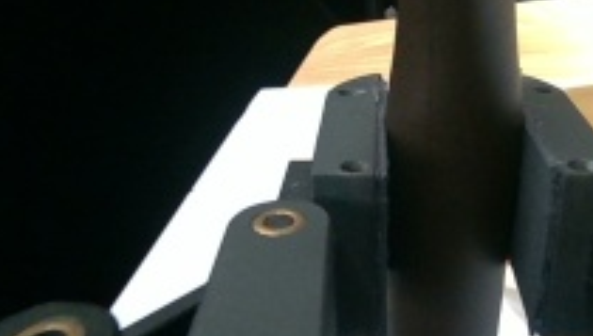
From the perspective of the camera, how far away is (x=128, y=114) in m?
1.245

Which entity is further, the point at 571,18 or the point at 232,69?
the point at 232,69

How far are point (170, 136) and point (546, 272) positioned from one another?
126.2 cm

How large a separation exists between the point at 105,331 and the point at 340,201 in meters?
0.031

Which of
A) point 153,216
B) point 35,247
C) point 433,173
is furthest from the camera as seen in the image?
point 153,216

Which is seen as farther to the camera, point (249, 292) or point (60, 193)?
point (60, 193)

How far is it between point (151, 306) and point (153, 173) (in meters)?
0.797

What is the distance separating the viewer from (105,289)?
1.251 m

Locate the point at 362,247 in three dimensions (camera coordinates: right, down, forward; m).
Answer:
(0.009, 0.010, 0.081)

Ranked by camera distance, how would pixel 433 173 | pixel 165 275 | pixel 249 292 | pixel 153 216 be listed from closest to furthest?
pixel 249 292 < pixel 433 173 < pixel 165 275 < pixel 153 216

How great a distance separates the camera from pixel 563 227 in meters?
0.075

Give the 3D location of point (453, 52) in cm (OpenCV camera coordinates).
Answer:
(2.1, -1.6, 8.0)

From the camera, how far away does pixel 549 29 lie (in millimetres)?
427

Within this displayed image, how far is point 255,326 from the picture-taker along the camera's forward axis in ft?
0.199

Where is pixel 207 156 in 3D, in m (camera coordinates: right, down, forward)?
(-0.183, -0.026, 1.364)

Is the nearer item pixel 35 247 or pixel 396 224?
pixel 396 224

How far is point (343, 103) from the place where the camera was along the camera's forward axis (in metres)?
0.101

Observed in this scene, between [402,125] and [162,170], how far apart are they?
1.246 meters

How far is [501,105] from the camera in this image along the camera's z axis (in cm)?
8.3

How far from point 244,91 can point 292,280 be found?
1.358 m

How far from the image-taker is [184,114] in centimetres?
132.2

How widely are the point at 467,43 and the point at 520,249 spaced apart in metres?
0.032

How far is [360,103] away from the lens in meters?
0.100
